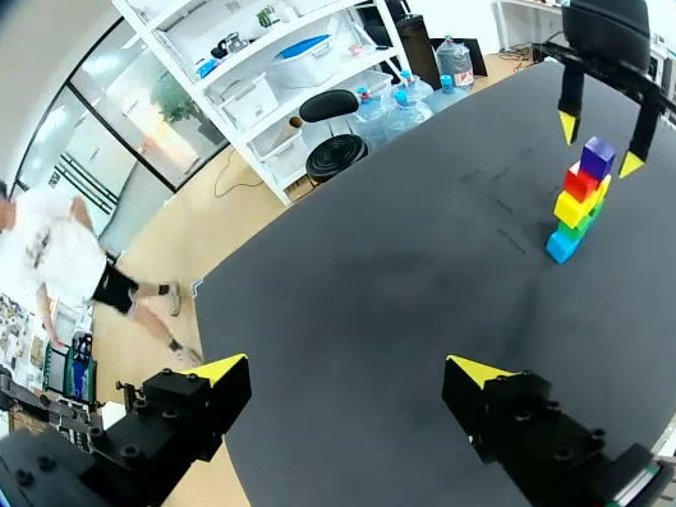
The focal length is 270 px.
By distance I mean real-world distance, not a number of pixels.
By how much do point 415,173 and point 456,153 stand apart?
0.279ft

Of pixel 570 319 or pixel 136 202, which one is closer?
pixel 570 319

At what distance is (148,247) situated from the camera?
2511 mm

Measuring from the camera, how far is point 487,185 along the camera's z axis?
35.6 cm

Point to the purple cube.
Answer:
[597,157]

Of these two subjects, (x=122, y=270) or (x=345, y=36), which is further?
(x=122, y=270)

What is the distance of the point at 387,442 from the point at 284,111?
150.6cm

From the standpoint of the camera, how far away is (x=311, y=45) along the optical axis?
44.88 inches

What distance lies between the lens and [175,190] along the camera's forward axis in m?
2.844

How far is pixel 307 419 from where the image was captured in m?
0.291

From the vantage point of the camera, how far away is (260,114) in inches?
50.89

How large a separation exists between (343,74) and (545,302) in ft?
4.927

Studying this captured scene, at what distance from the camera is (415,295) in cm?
32.2

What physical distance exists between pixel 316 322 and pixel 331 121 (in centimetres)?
129.7

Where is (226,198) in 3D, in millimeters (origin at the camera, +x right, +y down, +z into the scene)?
(-971, -483, 2178)

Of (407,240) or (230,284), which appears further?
(230,284)

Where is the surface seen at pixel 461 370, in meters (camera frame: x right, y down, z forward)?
(0.044, 0.041, 0.081)

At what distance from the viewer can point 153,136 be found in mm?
2306
